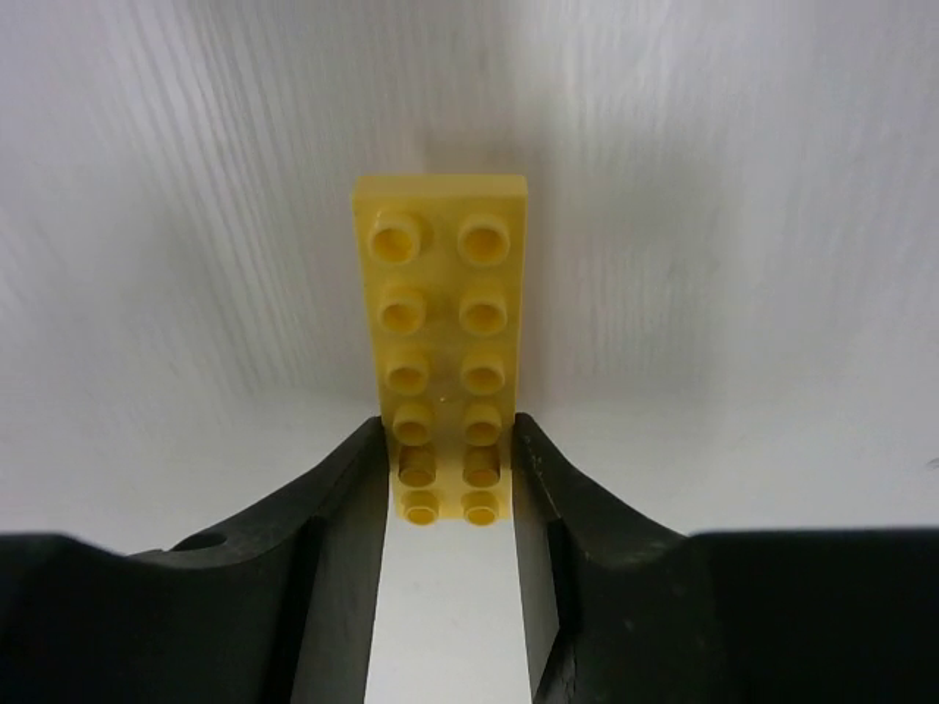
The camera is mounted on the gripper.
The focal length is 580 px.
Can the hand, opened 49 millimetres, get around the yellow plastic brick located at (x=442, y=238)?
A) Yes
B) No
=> A)
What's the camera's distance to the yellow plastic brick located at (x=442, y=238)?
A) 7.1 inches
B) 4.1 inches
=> B)
